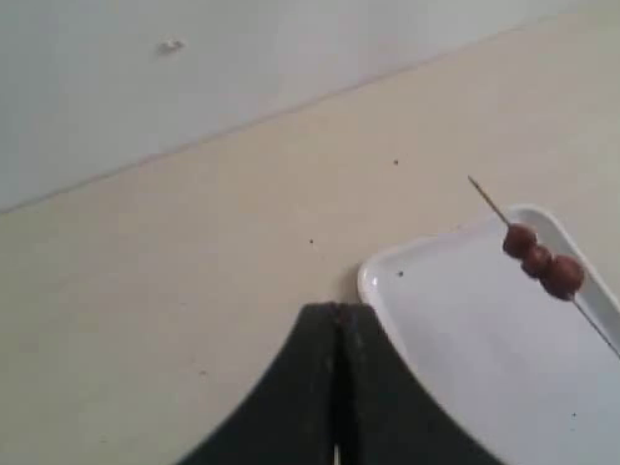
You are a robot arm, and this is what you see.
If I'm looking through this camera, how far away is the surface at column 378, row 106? 0.660 meters
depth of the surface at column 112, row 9 0.477 meters
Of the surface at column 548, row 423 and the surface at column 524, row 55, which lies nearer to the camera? The surface at column 548, row 423
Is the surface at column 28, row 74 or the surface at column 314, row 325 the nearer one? The surface at column 314, row 325
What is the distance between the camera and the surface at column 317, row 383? 0.088 meters
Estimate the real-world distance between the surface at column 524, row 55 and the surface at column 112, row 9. 0.459 meters
